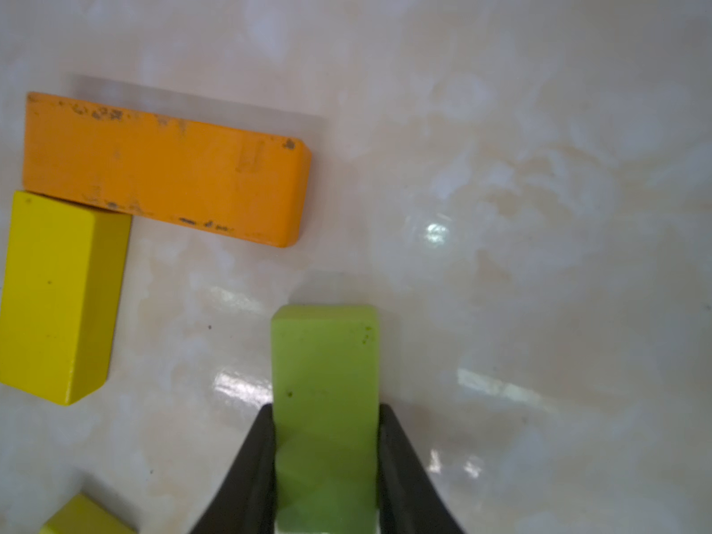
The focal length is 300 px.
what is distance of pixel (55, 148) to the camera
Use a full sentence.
The range from the camera to pixel (55, 148) is 8.3 centimeters.
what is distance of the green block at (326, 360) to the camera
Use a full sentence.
The range from the camera to the green block at (326, 360) is 8.1 centimeters.
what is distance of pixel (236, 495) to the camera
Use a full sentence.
The range from the camera to pixel (236, 495) is 6.2 centimeters.
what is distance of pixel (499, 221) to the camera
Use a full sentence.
The range from the camera to pixel (499, 221) is 9.2 centimeters.
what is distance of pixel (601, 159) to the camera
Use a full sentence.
The range from the camera to pixel (601, 159) is 8.9 centimeters.
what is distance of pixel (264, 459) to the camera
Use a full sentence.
The range from the camera to pixel (264, 459) is 7.3 centimeters.
